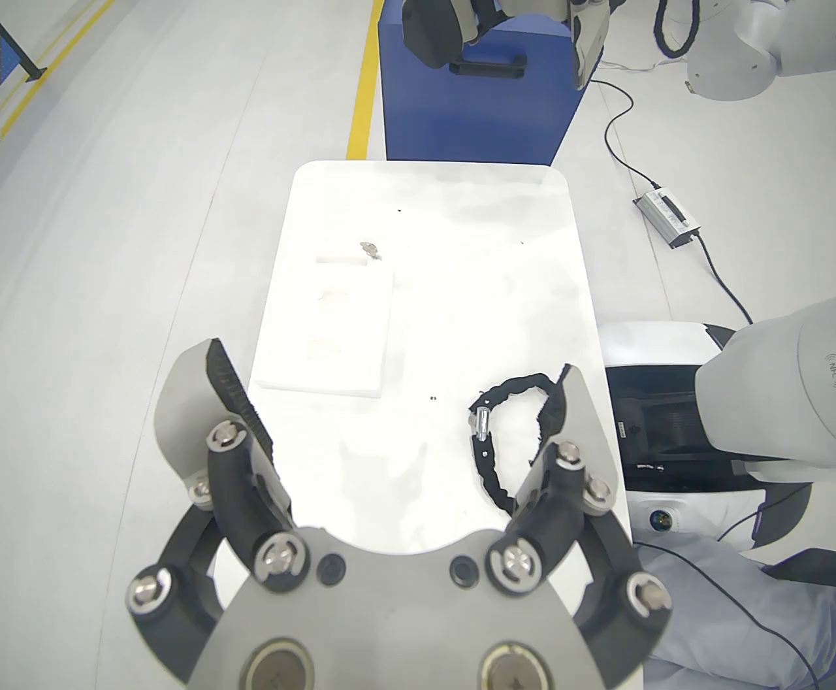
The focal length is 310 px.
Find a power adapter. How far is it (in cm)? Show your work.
Position in the image: (660, 207)
Opposite edges: (654, 227), (681, 205)
Size in pixels = sqrt((681 - 654)^2 + (227 - 205)^2) = 35 px
Real size ≈ 15.2 cm
Distance from the camera = focal length * real size / size in pixels = 310 * 15.2 / 35 = 134.6 cm
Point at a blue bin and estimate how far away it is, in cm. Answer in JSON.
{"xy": [436, 114], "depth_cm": 65.7}
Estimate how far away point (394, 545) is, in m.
0.43
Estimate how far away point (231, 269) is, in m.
1.28
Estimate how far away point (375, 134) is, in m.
1.56
